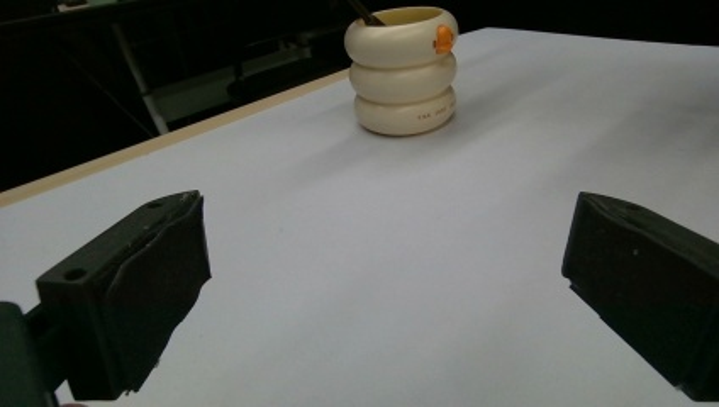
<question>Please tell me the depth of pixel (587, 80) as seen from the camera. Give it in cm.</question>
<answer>42.5 cm</answer>
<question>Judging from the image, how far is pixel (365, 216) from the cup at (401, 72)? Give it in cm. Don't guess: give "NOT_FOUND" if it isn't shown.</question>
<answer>13.8 cm</answer>
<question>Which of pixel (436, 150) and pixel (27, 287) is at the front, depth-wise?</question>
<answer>pixel (27, 287)</answer>
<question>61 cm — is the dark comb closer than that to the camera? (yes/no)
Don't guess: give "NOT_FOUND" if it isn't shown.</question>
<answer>NOT_FOUND</answer>
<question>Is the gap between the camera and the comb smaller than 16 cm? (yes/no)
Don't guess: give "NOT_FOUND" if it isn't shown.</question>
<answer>NOT_FOUND</answer>
